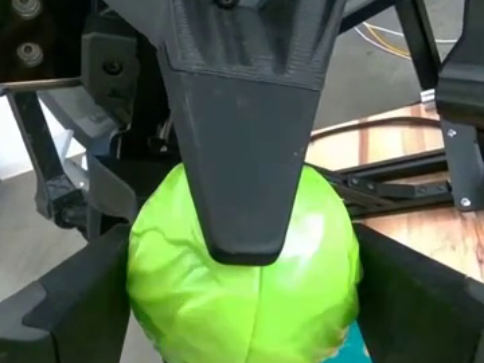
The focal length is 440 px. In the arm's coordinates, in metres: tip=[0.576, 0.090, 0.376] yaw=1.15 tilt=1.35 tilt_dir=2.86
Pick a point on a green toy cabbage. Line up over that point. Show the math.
Green toy cabbage: pixel (242, 323)
Going straight down, the gripper lands at: (243, 243)
Gap right in the image ≈ 0.002 m
Gap up in the image ≈ -0.029 m
Image right, in the arm's axes = (cos(yaw), sin(yaw)) = (cos(1.15), sin(1.15)) = (0.408, 0.913)
Image up, in the arm's axes = (-sin(yaw), cos(yaw)) = (-0.913, 0.408)
Move = gap right × image right + gap up × image up = 0.002 × (0.408, 0.913) + (-0.029) × (-0.913, 0.408) = (0.027, -0.010) m
Goal = tip + move = (0.576, 0.090) + (0.027, -0.010) = (0.603, 0.080) m
Distance to move = √(0.027² + (-0.010)²) = 0.029 m
Lined up before the move (within 0.02 m)? 0.029 ≥ 0.02, so no
